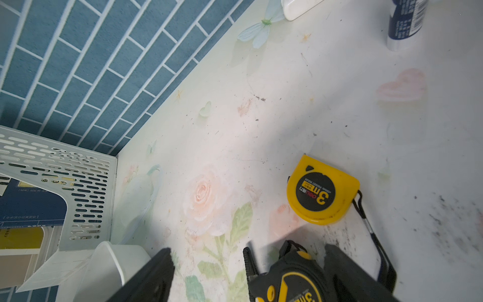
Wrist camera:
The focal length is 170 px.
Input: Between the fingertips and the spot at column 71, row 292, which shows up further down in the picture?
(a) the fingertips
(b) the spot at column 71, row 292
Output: b
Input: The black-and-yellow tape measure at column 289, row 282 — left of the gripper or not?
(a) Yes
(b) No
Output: b
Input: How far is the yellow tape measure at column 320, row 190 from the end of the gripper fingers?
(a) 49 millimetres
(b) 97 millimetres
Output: b
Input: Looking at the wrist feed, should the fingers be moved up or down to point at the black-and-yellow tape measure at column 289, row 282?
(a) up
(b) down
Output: b
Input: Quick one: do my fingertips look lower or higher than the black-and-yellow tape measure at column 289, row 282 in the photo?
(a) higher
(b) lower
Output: a
